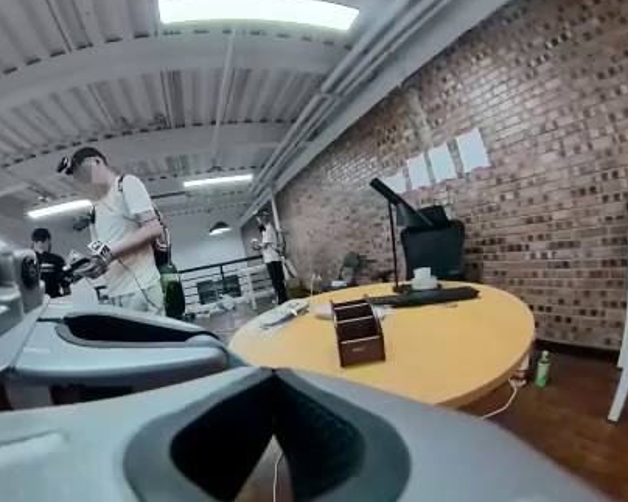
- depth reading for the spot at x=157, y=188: 4.11 m
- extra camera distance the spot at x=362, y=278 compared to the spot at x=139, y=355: 3.10 m
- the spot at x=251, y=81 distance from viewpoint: 2.32 m
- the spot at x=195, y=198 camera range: 4.62 m
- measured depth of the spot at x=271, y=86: 2.51 m
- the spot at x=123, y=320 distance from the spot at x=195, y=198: 5.27 m
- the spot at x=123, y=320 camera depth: 0.11 m
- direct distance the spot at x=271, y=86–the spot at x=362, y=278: 2.74 m
